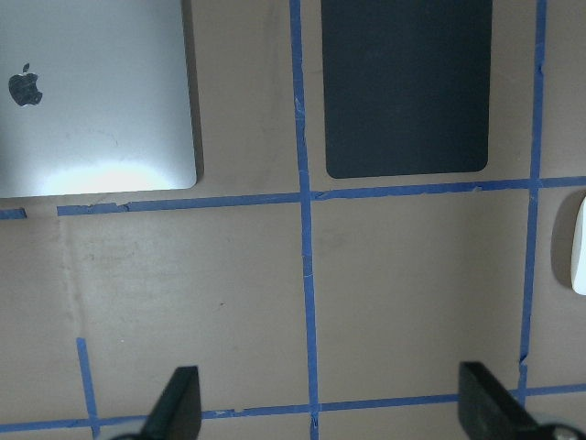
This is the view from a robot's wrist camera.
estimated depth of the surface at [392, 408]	485 mm
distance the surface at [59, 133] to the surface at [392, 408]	455 mm
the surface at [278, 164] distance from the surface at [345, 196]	76 mm
